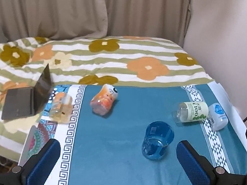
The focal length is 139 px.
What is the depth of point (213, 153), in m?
0.321
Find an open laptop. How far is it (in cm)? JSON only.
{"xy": [28, 98], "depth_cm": 71.9}
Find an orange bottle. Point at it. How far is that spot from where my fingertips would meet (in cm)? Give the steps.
Where the fingertips would meet: pixel (118, 137), depth ≈ 13.1 cm
Orange bottle: pixel (104, 101), depth ≈ 38.4 cm
Forward = object depth - fingertip depth = 38.4 - 13.1 = 25.3 cm
Right of the fingertips ≈ -4.0 cm
Down from the fingertips ≈ -3.3 cm
Straight-line distance = sqrt(forward^2 + right^2 + down^2) = sqrt(25.3^2 + (-4.0)^2 + (-3.3)^2) = 25.8 cm
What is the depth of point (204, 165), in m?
0.074
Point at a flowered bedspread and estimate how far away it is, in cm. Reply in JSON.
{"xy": [98, 62], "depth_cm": 95.1}
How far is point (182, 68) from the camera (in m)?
0.927
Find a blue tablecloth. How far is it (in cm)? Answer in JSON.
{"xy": [111, 156], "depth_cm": 32.7}
